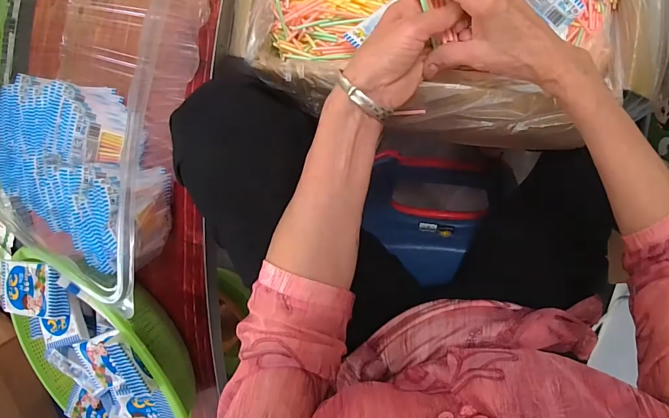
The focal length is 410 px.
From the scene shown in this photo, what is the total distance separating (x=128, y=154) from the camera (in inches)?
12.95

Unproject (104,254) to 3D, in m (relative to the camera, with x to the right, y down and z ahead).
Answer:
(-0.255, 0.058, 0.396)

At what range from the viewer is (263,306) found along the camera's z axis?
1.102ft

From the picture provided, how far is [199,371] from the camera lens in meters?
0.57

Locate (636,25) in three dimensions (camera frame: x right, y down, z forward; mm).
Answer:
(296, -174, 290)

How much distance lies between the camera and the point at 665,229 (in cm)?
25.2

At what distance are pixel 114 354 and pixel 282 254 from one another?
252 millimetres

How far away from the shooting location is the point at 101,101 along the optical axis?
1.461 ft

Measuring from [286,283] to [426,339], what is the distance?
0.495 feet

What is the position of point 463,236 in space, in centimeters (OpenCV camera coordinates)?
(18.5, 4.3, 57.2)

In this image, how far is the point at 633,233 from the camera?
0.28 m

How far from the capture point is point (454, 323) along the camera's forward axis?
384mm

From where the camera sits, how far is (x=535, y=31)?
26.7cm

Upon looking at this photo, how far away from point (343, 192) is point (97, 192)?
0.27 m

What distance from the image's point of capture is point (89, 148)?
0.42 metres
